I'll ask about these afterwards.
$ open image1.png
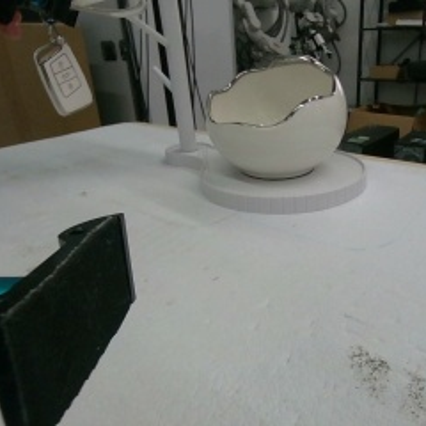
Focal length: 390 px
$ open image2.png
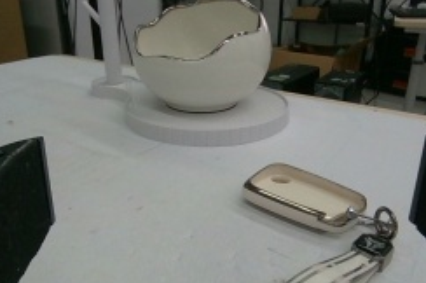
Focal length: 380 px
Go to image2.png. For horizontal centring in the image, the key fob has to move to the left.
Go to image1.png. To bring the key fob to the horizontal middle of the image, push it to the right.
